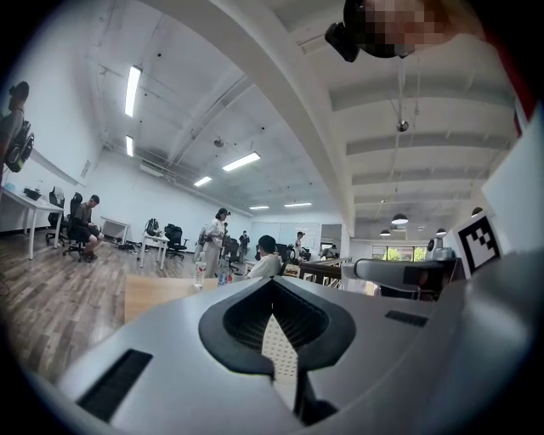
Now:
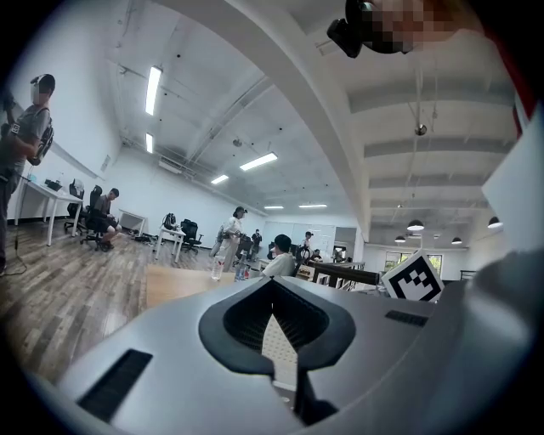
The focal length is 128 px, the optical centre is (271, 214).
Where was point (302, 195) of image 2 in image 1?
[287, 195]
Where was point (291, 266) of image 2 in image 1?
[277, 267]
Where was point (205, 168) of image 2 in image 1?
[187, 170]
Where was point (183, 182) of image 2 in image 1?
[165, 185]
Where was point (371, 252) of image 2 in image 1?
[357, 247]
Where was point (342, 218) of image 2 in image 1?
[328, 215]
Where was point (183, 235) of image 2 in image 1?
[167, 241]
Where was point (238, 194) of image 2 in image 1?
[222, 195]
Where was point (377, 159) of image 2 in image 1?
[360, 156]
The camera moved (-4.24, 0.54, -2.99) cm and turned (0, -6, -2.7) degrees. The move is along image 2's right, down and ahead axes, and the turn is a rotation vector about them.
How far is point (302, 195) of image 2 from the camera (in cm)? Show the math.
Match in image 1: (287, 195)
Lens distortion: small
Corrected for the turn = (287, 195) rotated by (0, 6, 2.7) degrees = (302, 196)
Disparity in y = 196 - 195 = 1 px, too small to triangulate
Estimated depth ~ 610.6 cm
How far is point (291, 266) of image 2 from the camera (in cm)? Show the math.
Match in image 1: (277, 267)
Lens distortion: small
Corrected for the turn = (277, 267) rotated by (0, 6, 2.7) degrees = (288, 268)
Disparity in x = 288 - 291 = -3 px, too small to triangulate
Estimated depth ~ 122.9 cm
